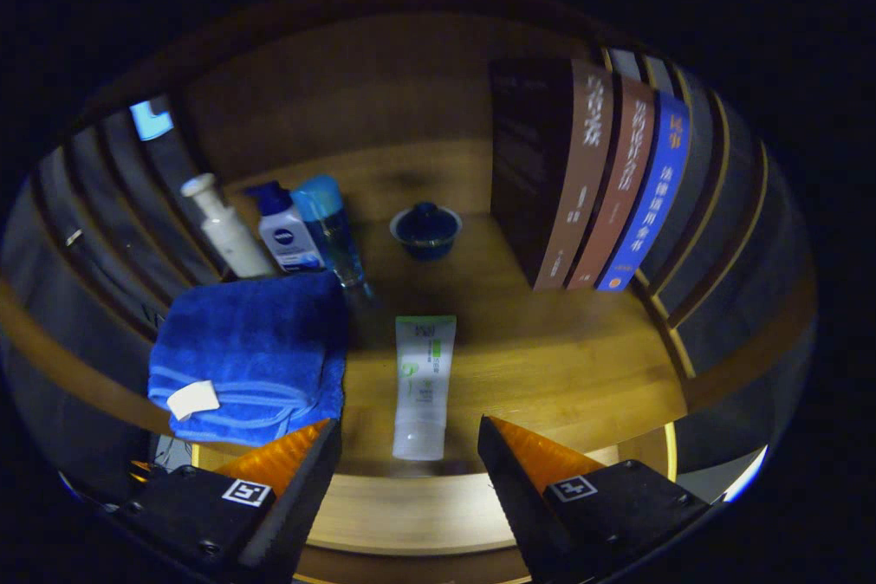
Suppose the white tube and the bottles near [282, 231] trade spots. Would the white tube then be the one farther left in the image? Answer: yes
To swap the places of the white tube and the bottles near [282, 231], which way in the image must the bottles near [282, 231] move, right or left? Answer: right
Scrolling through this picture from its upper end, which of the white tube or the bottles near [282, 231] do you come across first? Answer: the bottles
